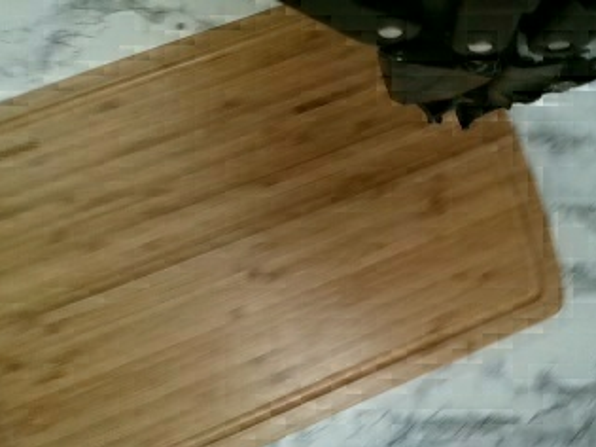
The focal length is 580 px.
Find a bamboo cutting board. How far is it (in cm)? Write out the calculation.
Location: (237, 247)
Opposite edges: (165, 46), (293, 429)
Span in pixels = sqrt((293 - 165)^2 + (429 - 46)^2) = 404 px
True span: about 29.6 cm
Distance = focal length * true span / span in pixels = 580 * 29.6 / 404 = 42.5 cm
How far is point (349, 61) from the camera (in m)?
0.449
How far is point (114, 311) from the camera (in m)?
0.401
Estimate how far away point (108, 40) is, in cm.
45.3
